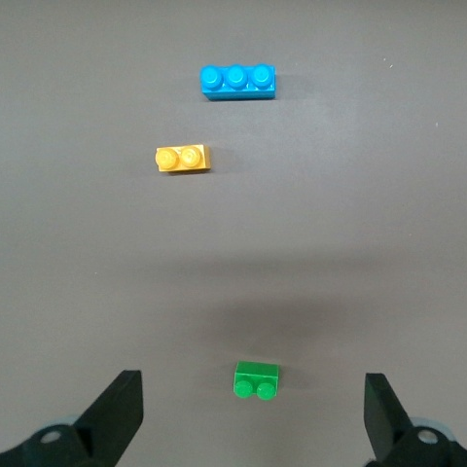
Which way and how far, horizontally and vertically, to line the fingers up with the blue brick seen at (235,82) (mm)? Reply in plain English.

Just 45 millimetres to the left and 230 millimetres up.

how far is the yellow block seen at (175,158) off the gripper line vertically in the hand cam
Measure in mm. Reply in plain English.

Estimate: 138 millimetres up.

Say whether the green brick seen at (255,378) is less than 300 millimetres from the pincer tips. True or false?

False

Would moving the gripper 700 millimetres in its pointing direction leave it still before the yellow block seen at (175,158)? True or false?

False

Should the hand be moved left or right to match up with the yellow block seen at (175,158)? Reply in plain English.

I'm going with left.

